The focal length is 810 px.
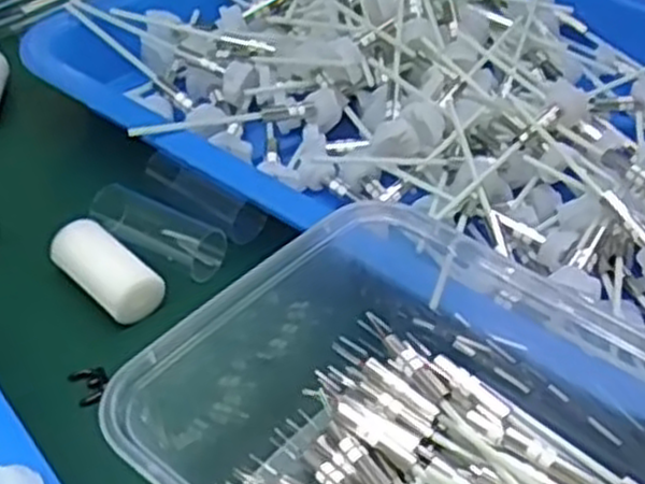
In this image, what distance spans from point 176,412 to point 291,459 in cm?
4.5

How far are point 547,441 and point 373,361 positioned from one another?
5.9cm

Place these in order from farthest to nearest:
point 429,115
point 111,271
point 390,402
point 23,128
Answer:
point 23,128 → point 429,115 → point 111,271 → point 390,402

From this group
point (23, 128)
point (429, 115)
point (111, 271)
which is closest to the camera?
point (111, 271)

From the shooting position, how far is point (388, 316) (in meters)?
0.259

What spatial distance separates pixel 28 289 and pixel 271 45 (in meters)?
0.155

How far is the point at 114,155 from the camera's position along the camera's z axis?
0.370 metres

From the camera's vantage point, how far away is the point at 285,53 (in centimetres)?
37.6

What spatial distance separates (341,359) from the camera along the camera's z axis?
257 millimetres

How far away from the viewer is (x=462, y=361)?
0.249 metres

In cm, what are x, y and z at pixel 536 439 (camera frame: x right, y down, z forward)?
(6.3, 5.8, 22.9)

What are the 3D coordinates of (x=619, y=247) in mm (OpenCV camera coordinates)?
(110, 2, 294)

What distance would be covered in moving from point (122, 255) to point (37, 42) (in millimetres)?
133

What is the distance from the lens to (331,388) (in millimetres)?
250

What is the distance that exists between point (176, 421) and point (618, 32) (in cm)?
31.3

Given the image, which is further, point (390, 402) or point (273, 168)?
point (273, 168)

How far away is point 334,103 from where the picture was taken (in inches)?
14.08

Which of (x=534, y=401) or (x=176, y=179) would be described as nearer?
(x=534, y=401)

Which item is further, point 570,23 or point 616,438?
point 570,23

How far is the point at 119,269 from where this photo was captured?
11.49 inches

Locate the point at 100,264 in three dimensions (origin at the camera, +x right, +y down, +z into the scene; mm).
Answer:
(-77, 8, 293)

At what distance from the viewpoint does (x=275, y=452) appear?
24.9cm
